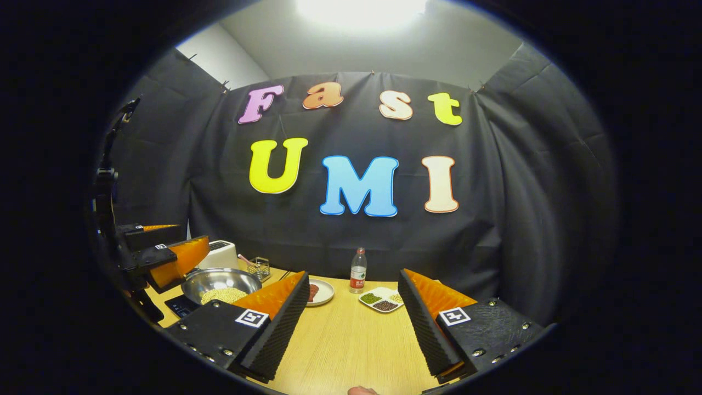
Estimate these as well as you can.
I want to know how far the spot at [348, 277] is from the camera. ~75.9 centimetres
I want to know how far the spot at [312, 182] is from the camera. ~80.4 centimetres
I want to know how far the spot at [226, 133] is from the camera. ~82.0 centimetres
I want to know how far the spot at [476, 232] is from the camera. ~65.2 centimetres
I want to know how far the spot at [377, 214] is from the camera. ~76.1 centimetres
